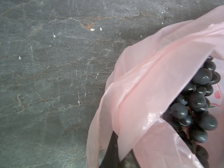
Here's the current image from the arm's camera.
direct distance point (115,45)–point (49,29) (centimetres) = 10.6
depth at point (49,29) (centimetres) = 15.4
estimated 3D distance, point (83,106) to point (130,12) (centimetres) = 17.9
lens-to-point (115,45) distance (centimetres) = 16.0
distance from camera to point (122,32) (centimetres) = 16.5
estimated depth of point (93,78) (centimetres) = 14.6
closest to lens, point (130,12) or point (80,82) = point (80,82)
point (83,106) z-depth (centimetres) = 13.8
